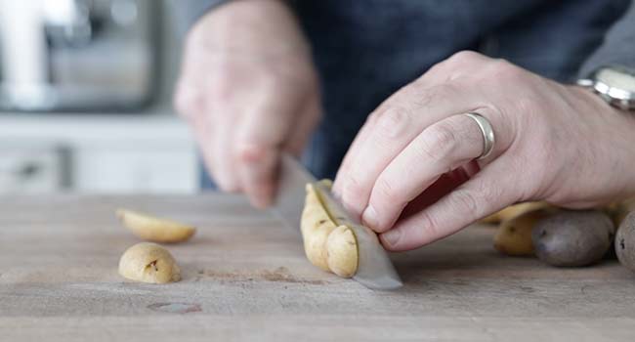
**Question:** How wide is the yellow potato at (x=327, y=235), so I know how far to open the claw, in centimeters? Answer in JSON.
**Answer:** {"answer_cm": 2.4}

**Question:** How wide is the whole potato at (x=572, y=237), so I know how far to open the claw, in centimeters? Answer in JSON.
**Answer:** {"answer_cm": 2.8}

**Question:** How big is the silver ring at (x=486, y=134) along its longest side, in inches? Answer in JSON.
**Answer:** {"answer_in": 0.8}

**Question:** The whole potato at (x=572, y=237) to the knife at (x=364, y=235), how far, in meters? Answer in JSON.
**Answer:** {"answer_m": 0.113}

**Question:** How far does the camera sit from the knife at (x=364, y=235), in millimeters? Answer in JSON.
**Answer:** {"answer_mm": 574}

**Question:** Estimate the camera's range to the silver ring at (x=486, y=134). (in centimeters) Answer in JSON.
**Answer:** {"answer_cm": 58.3}

